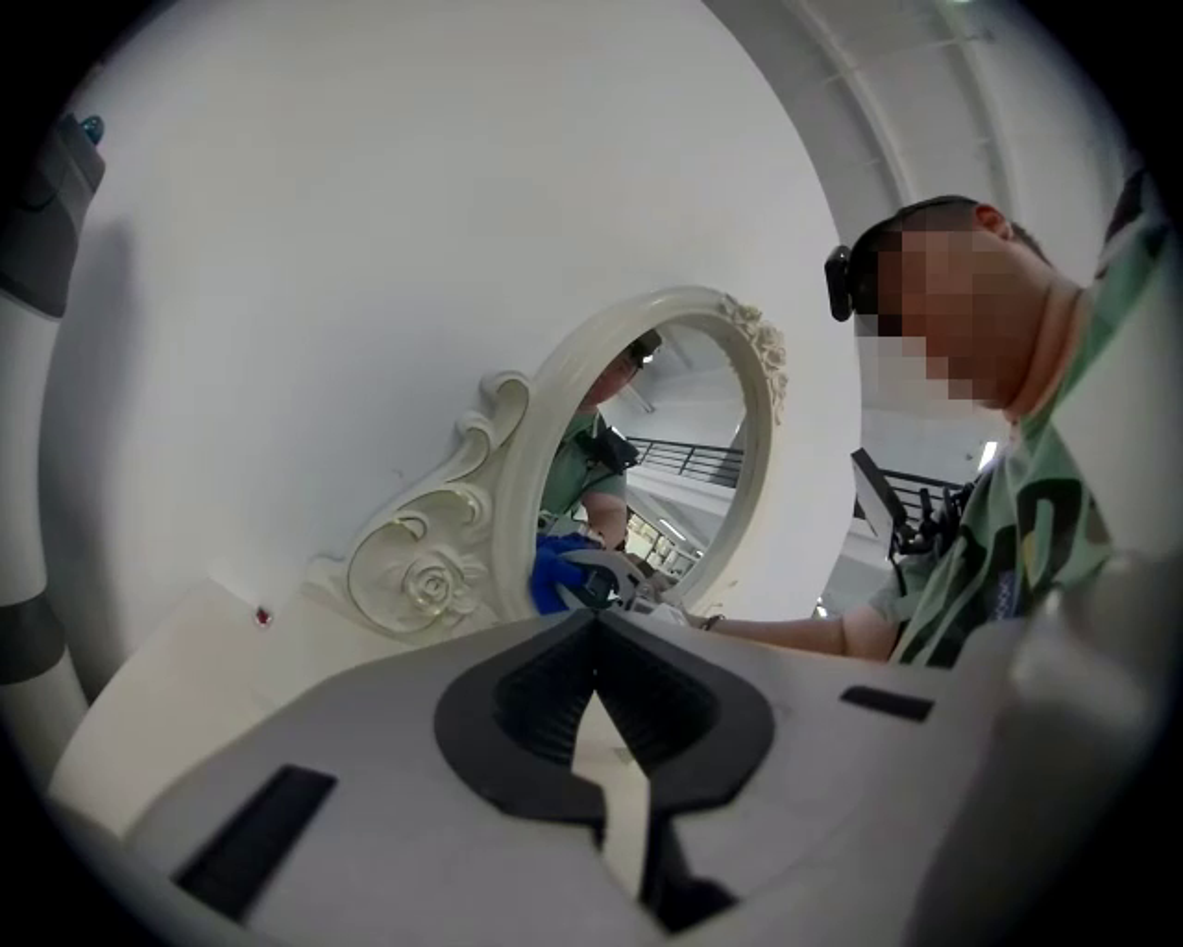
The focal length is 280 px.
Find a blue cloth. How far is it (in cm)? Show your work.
Position in the image: (551, 570)
Edge pixels: (533, 570), (582, 578)
Span in pixels = √((582 - 533)² + (578 - 570)²) = 50 px
Actual span ≈ 5.9 cm
Depth = focal length × actual span / span in pixels = 280 × 5.9 / 50 = 33.0 cm
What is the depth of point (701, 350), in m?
0.459
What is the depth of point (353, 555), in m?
0.222
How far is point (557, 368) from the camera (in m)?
0.298
